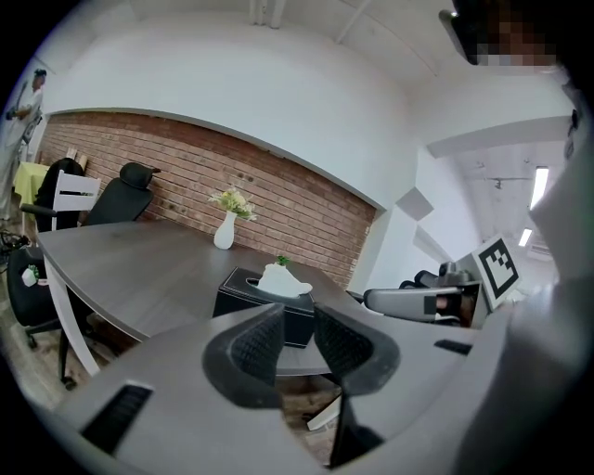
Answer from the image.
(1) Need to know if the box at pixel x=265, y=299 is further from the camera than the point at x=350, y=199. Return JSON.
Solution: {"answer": false}
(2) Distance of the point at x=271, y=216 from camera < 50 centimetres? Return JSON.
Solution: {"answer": false}
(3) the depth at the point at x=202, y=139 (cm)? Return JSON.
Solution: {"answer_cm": 73.3}
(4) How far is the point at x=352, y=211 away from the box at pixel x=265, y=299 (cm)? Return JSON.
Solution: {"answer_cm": 106.4}
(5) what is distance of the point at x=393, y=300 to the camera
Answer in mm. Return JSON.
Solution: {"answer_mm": 128}
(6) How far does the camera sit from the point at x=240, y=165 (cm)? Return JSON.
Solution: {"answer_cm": 84.1}
